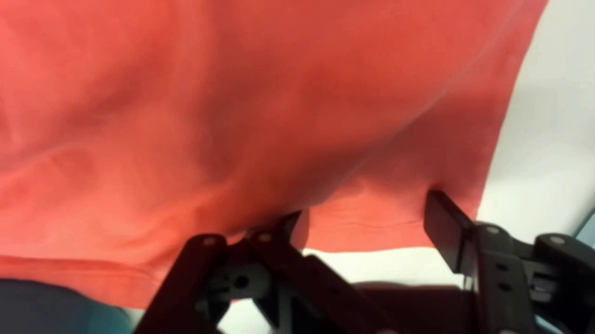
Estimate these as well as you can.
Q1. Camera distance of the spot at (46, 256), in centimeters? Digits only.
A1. 15.7

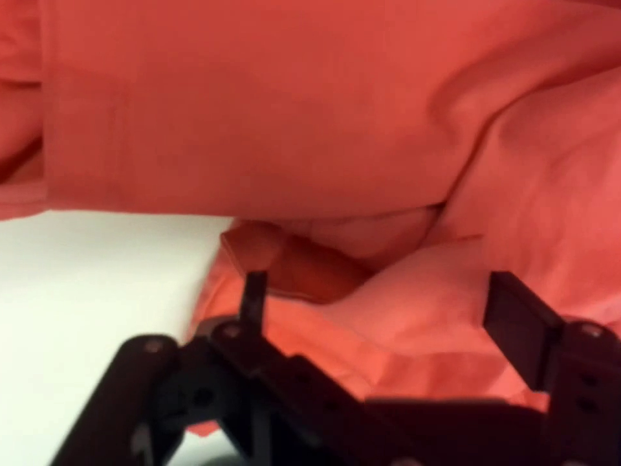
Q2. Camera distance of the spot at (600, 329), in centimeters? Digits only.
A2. 12.3

